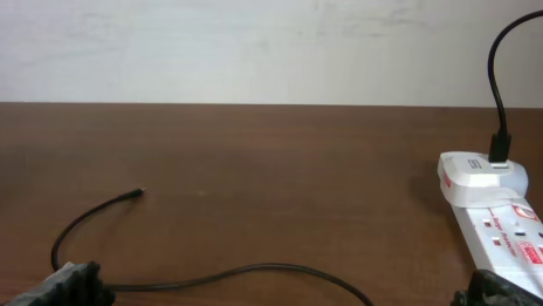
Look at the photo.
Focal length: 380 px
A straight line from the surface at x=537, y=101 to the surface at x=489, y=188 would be 358mm long.
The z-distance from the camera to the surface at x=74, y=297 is 84mm.
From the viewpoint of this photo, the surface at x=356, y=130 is 539mm away.
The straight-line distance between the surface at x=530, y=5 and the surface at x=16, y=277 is 685mm.
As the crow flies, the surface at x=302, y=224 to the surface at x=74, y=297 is 299mm.
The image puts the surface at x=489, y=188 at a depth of 325mm.
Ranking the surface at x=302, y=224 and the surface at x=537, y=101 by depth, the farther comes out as the surface at x=537, y=101.
